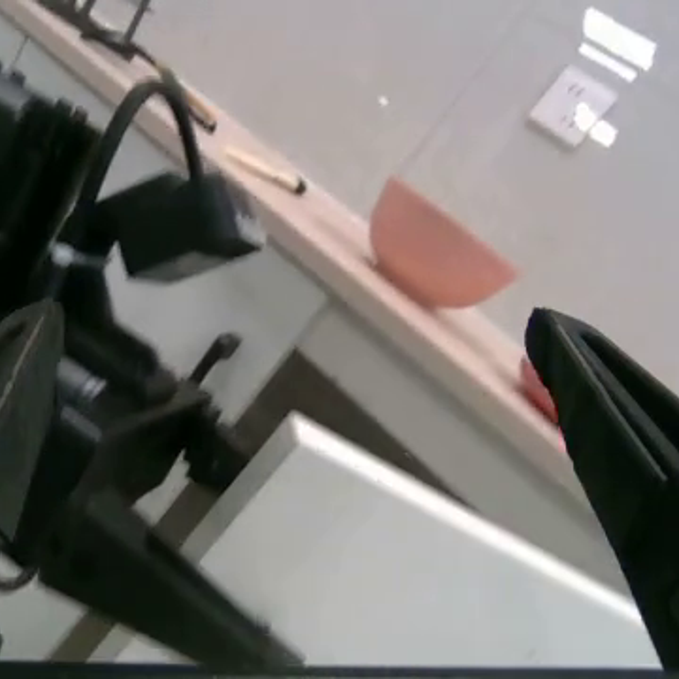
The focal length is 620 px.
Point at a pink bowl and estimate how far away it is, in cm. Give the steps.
Location: (442, 246)
Edge pixels: (373, 212), (484, 299)
Size in the image = sqrt((484 - 373)^2 + (299 - 212)^2) = 141 px
Actual size ≈ 12.3 cm
Distance = focal length * actual size / size in the image = 620 * 12.3 / 141 = 54.1 cm
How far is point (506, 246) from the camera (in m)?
0.94
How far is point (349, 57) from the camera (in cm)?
103.8
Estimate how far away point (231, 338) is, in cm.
49.6
